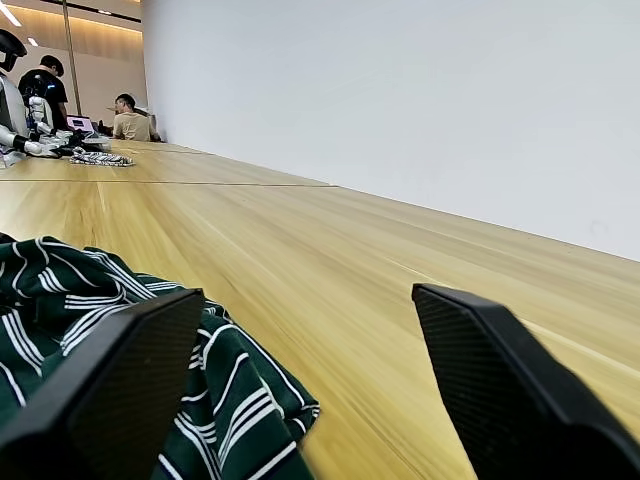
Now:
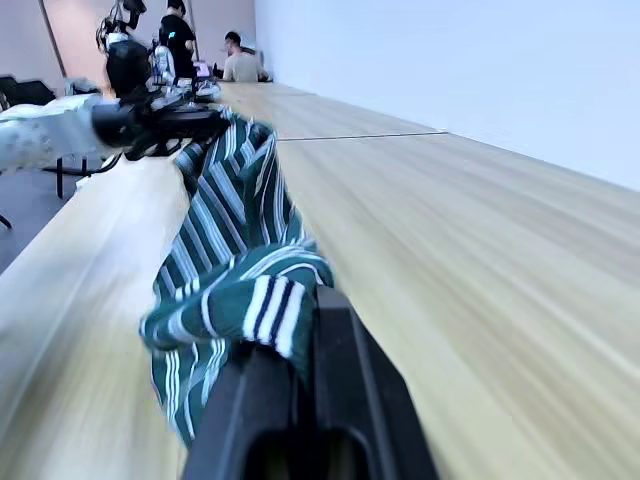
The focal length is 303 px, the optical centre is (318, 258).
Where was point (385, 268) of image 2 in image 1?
[316, 275]
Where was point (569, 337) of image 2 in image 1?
hidden
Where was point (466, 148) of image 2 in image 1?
[358, 196]
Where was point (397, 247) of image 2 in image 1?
[322, 260]
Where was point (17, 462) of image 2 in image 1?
out of view
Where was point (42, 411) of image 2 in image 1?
out of view
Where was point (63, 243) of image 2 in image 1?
out of view
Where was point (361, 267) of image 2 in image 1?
[293, 276]
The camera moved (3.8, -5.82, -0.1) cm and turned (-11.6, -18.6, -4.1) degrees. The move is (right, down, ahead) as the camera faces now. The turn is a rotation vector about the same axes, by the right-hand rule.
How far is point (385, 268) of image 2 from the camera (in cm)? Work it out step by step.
Match in image 1: (316, 275)
Lens distortion: small
Without the rotation = (316, 275) rotated by (11.6, 18.6, 4.1) degrees = (419, 216)
Shift in y = 216 - 268 = -52 px
Pixels from centre = 216 - 258 = -42 px
Depth = (focal length × move down - pixels from centre × move ahead) / shift = (303 × (-5.82) - (-42) × (-0.1)) / (-52) = (-1763.46 - 4.2) / (-52) = -1767.66 / (-52) = 34.0 cm
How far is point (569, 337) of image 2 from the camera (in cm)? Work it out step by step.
Match in image 1: hidden, so can't triangulate
Depth ≈ 25.7 cm
